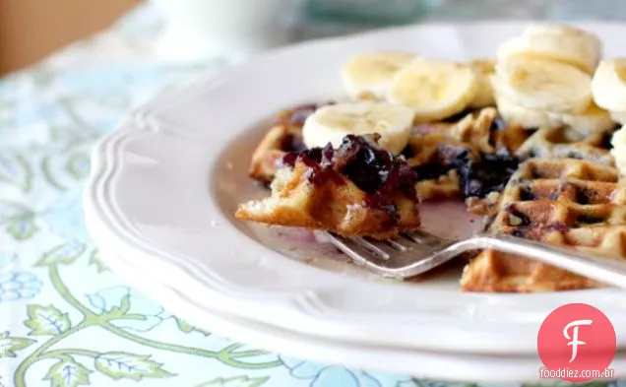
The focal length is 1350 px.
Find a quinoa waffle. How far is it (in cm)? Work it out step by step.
Location: (420, 149)
Opposite edges: (255, 149), (515, 149)
Apparent size = 515 − 255 = 260 px
Actual size ≈ 8.4 cm
Depth = focal length × actual size ÷ apparent size = 1350 × 8.4 ÷ 260 = 43.6 cm
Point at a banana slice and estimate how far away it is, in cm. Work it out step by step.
Location: (553, 118)
Opposite edges: (498, 111), (613, 124)
Apparent size = √((613 − 498)² + (124 − 111)²) = 116 px
Actual size ≈ 3.7 cm
Depth = focal length × actual size ÷ apparent size = 1350 × 3.7 ÷ 116 = 43.1 cm
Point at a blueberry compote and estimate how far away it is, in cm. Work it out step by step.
Location: (360, 169)
Opposite edges: (287, 153), (413, 184)
Apparent size = √((413 − 287)² + (184 − 153)²) = 130 px
Actual size ≈ 3.8 cm
Depth = focal length × actual size ÷ apparent size = 1350 × 3.8 ÷ 130 = 39.5 cm
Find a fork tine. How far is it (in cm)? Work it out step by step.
Location: (355, 249)
Opposite edges: (327, 233), (383, 263)
Apparent size = √((383 − 327)² + (263 − 233)²) = 64 px
Actual size ≈ 1.8 cm
Depth = focal length × actual size ÷ apparent size = 1350 × 1.8 ÷ 64 = 38.0 cm
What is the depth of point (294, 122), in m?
0.464
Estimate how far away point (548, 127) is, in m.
0.434
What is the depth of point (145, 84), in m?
0.573
